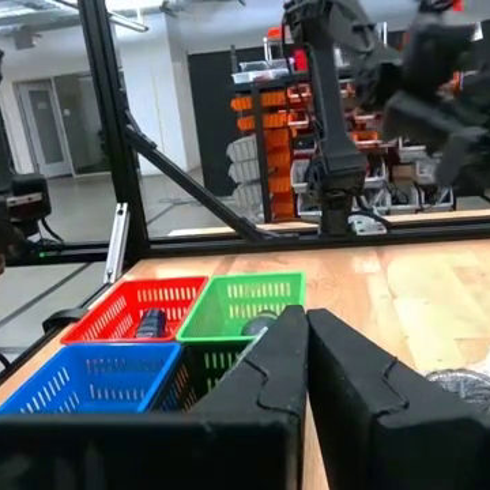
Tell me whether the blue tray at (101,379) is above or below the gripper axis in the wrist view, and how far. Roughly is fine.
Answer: 20 cm down
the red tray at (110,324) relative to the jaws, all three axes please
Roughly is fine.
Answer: 18 cm to the left; 20 cm down; 34 cm forward
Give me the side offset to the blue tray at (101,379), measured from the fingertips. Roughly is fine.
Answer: 16 cm to the left
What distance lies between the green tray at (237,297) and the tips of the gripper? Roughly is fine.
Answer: ~42 cm
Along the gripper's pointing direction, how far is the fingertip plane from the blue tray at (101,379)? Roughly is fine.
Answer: ~24 cm
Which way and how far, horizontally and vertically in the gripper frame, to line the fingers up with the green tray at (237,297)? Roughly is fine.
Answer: 4 cm to the left; 19 cm down
